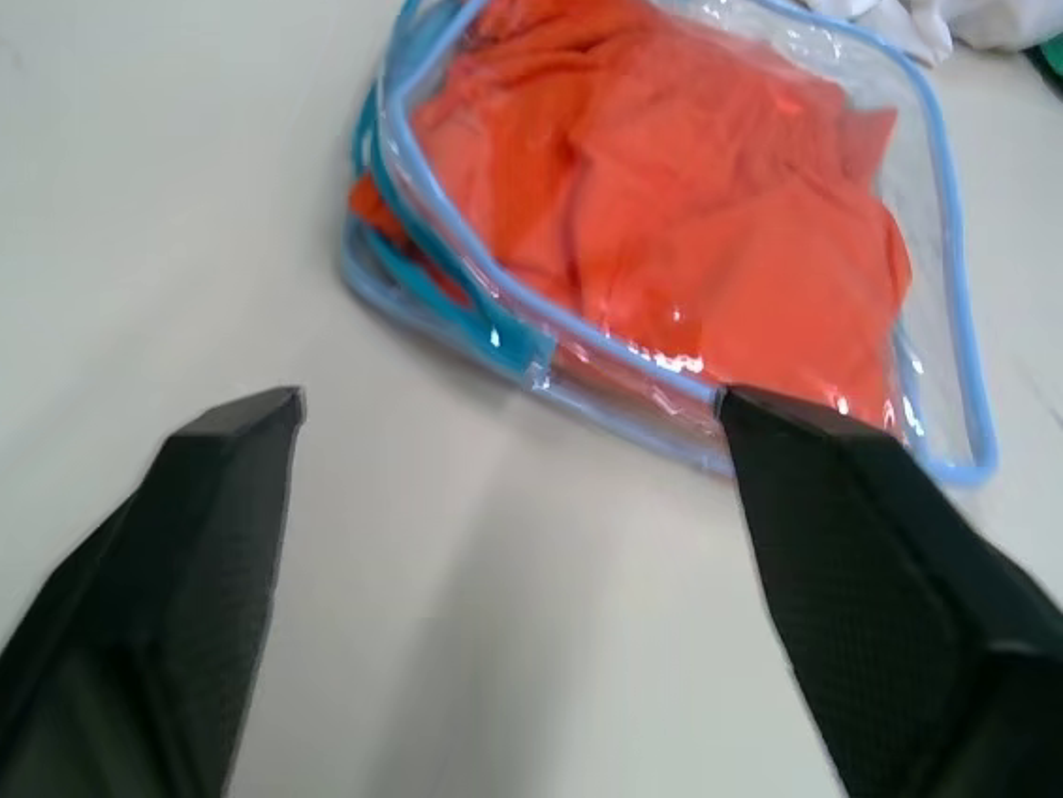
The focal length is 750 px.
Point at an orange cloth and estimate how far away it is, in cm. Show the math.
Pixel: (668, 177)
Edge pixels: (443, 83), (906, 287)
Size in pixels = sqrt((906 - 443)^2 + (287 - 83)^2) = 506 px
Real size ≈ 15.7 cm
Distance = focal length * real size / size in pixels = 750 * 15.7 / 506 = 23.3 cm
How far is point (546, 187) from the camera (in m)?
0.207
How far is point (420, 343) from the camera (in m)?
0.200
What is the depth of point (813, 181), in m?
0.246
